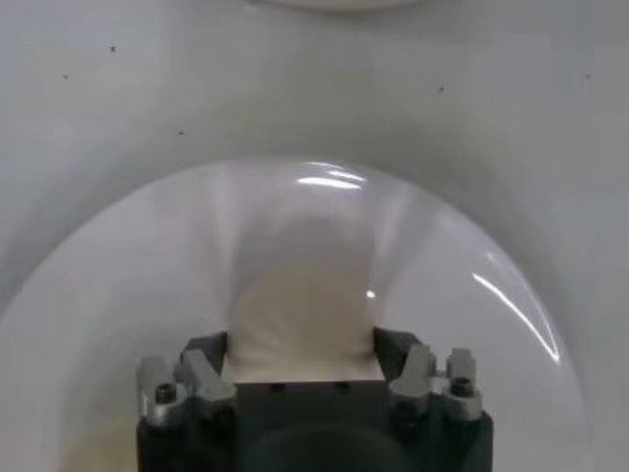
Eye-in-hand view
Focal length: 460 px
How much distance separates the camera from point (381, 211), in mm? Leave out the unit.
241
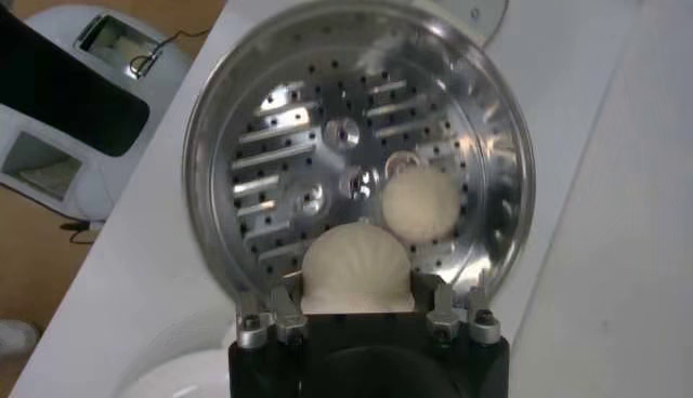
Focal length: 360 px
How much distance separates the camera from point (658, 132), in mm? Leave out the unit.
595
